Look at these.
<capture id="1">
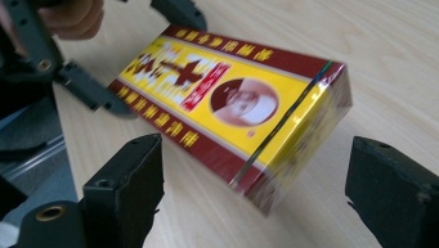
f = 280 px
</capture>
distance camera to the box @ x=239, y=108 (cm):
10.9
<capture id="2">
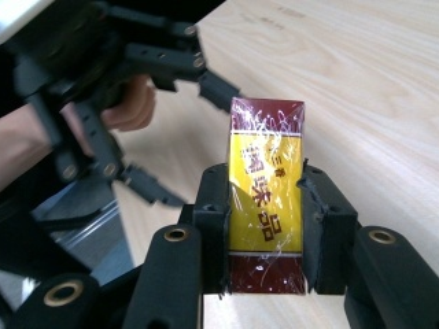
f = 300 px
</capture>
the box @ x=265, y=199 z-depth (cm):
9.1
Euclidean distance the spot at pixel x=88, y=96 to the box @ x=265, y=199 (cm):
13.8
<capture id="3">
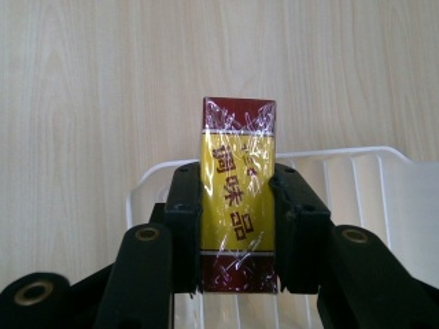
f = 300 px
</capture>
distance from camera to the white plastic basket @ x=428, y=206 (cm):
25.1
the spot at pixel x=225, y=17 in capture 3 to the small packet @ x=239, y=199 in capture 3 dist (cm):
25.2
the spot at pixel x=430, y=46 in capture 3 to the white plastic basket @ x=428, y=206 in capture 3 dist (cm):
19.6
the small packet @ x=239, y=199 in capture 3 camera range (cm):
9.1
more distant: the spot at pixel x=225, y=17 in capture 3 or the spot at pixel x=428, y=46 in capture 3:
spot at pixel x=428, y=46 in capture 3
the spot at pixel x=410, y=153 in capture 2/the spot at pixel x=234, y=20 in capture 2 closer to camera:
spot at pixel x=410, y=153 in capture 2
